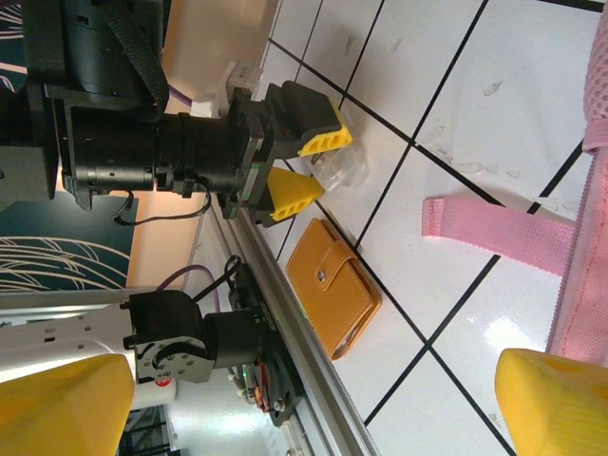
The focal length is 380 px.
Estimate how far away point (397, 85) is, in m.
0.283
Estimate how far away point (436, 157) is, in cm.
24.9
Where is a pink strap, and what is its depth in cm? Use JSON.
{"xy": [537, 241], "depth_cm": 18.7}
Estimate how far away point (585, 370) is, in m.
0.075
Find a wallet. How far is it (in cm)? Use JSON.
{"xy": [340, 298], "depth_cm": 30.8}
